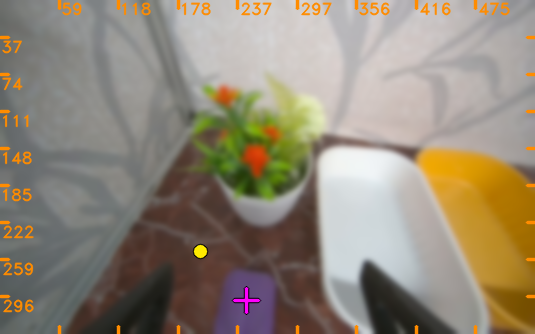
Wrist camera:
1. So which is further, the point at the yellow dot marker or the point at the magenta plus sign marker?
point at the yellow dot marker
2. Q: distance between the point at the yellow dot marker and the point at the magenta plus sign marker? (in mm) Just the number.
97
